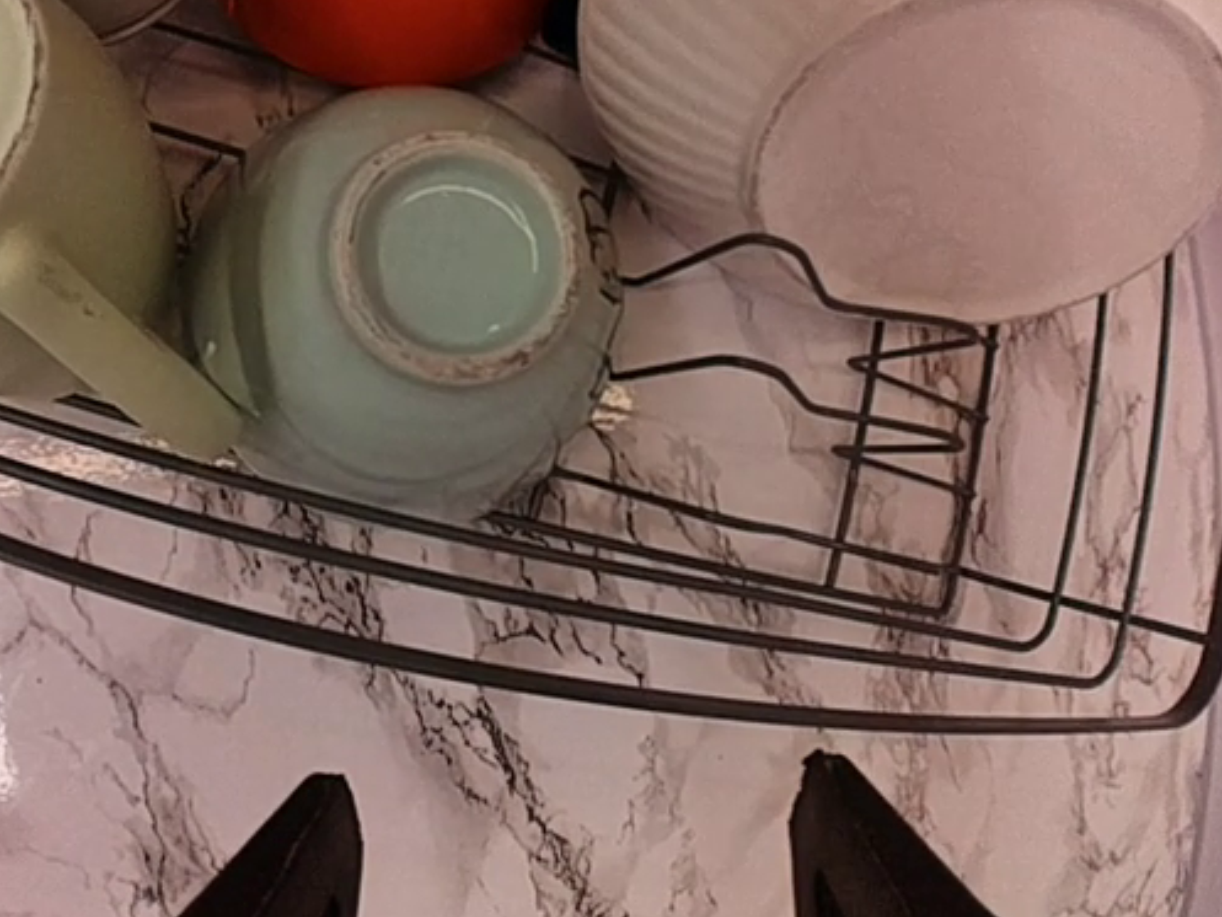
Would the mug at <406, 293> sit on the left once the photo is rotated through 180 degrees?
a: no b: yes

a

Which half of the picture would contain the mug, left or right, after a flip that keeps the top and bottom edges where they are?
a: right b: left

a

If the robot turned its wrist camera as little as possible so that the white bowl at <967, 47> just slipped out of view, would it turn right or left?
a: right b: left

b

